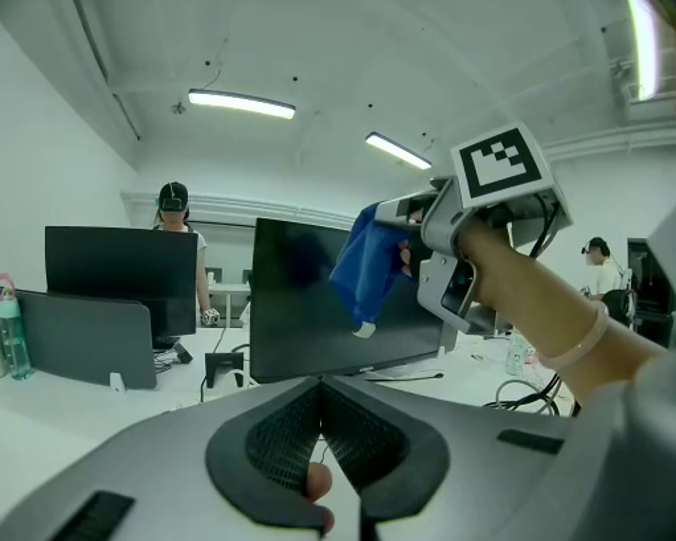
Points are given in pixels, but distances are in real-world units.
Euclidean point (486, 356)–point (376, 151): 344.8 centimetres
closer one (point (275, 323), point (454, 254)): point (454, 254)
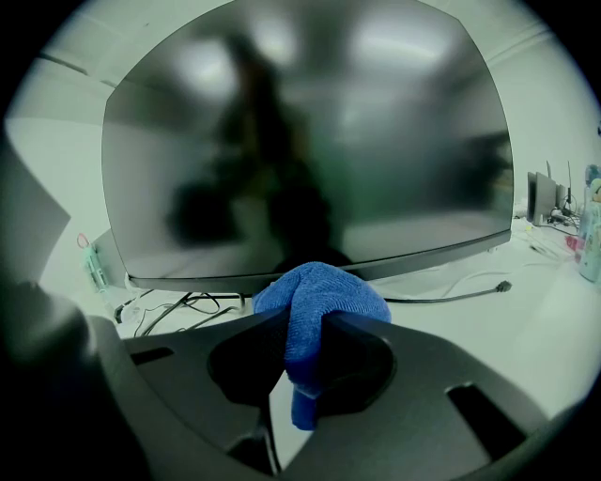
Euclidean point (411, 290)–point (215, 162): 30.4 centimetres
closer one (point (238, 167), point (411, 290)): point (238, 167)
